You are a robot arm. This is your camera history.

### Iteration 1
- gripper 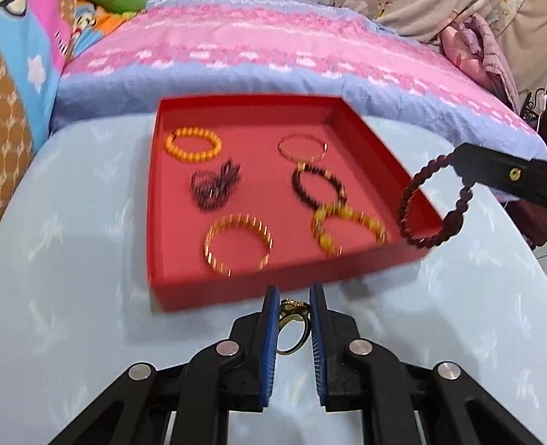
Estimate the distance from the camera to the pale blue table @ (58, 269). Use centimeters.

19.9 cm

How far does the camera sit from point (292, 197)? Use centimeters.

29.0 cm

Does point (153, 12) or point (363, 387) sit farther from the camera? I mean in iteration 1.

Point (153, 12)

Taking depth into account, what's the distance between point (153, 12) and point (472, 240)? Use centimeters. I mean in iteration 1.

99.1 cm


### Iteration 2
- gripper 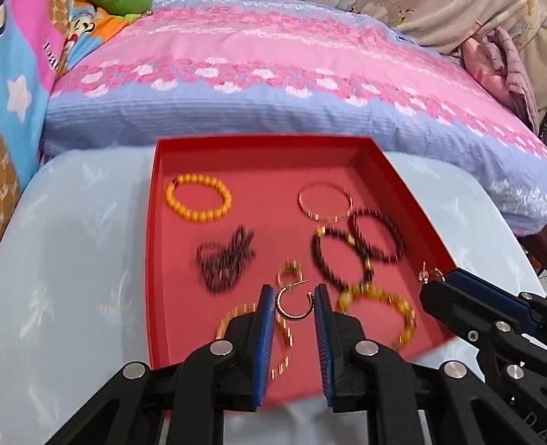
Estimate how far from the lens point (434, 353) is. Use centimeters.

20.8 cm


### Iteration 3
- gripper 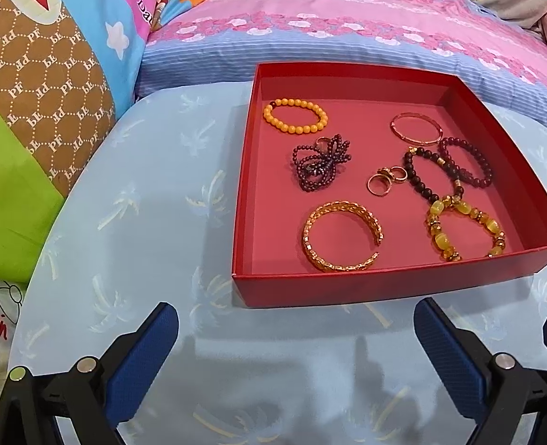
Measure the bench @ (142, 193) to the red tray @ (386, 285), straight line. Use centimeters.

21.2 cm

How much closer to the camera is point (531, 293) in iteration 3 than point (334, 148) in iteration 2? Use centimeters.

16.3 cm


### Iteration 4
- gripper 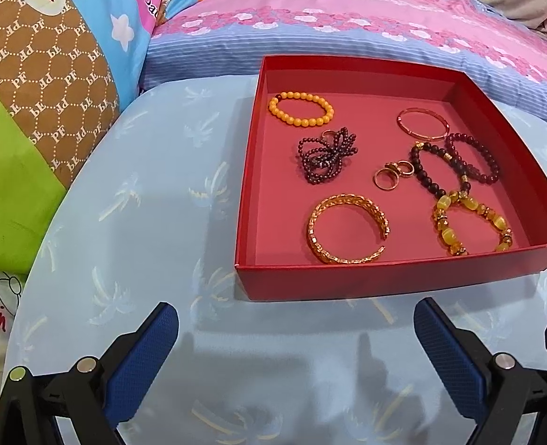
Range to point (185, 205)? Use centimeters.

22.3 cm

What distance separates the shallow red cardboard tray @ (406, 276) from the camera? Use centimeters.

14.3 cm

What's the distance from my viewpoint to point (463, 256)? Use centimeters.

12.6 cm

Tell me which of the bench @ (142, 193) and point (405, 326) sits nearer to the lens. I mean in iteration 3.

Point (405, 326)

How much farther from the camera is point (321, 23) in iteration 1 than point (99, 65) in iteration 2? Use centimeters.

40.7 cm

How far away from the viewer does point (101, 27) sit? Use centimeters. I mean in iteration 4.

24.9 cm

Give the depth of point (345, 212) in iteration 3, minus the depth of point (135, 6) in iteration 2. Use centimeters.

-34.8 cm

